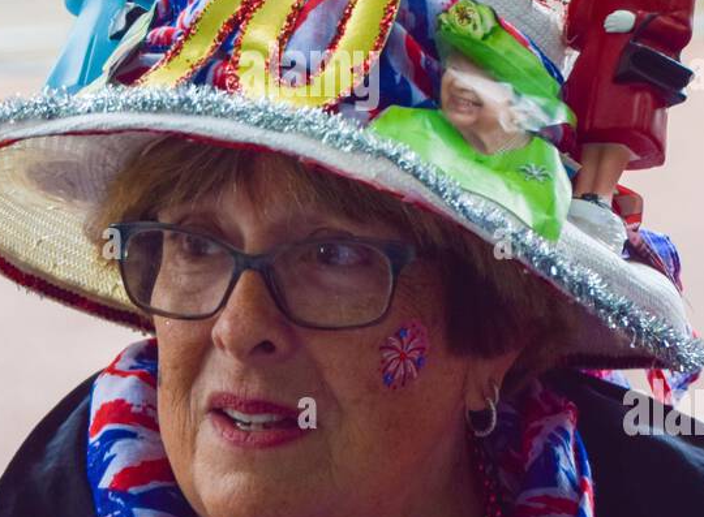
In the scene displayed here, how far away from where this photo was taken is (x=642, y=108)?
6.95 feet

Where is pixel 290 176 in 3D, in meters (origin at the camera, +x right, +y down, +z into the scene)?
(-0.06, -0.08, 2.06)

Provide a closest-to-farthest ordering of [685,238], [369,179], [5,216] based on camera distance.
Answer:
[369,179]
[5,216]
[685,238]

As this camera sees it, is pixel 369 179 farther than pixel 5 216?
No

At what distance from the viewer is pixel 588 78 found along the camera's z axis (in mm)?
2127

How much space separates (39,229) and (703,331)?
211 inches

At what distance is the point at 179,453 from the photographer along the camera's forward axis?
209 centimetres

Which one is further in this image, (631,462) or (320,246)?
(631,462)

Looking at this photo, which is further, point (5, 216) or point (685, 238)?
point (685, 238)

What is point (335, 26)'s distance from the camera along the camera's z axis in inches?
79.7

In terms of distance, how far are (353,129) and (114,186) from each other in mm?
390

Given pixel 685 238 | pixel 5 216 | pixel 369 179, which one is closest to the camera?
pixel 369 179

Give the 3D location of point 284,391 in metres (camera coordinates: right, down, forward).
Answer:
(-0.06, 0.12, 2.02)

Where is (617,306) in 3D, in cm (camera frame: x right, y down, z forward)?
(25, 4, 208)

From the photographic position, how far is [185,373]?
6.83 ft

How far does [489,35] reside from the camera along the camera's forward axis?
2.07m

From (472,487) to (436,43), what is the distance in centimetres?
49

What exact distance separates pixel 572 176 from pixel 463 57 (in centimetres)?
18

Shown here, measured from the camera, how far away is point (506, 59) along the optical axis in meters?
2.07

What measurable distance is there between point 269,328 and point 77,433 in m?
0.32

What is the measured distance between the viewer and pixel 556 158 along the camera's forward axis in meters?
2.03

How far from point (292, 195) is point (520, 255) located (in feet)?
0.74

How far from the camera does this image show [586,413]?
8.09 ft
